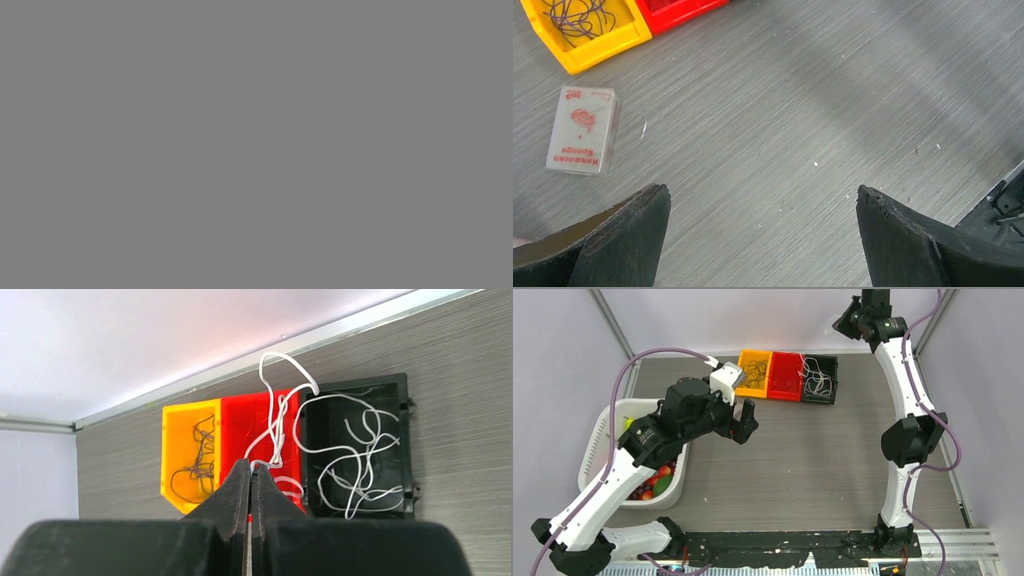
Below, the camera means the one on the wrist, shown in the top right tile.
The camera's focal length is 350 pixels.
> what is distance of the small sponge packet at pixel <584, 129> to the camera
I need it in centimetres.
43.9
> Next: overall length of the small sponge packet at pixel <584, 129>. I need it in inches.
4.4
